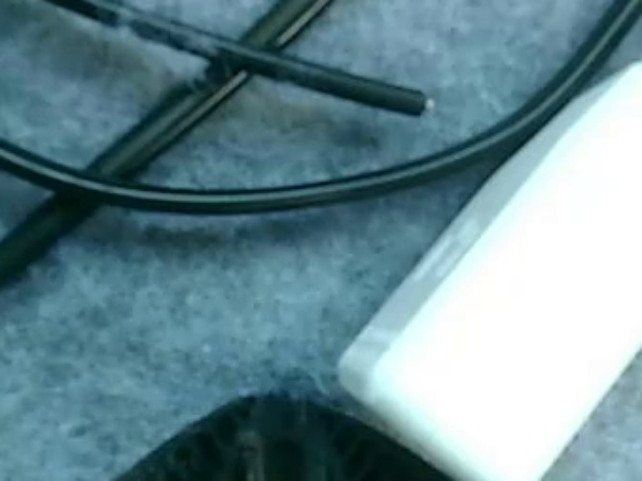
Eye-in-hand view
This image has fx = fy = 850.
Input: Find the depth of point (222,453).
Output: 10.3 cm
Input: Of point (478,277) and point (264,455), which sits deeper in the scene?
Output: point (264,455)
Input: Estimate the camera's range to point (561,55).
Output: 11.1 cm
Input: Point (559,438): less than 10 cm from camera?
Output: yes
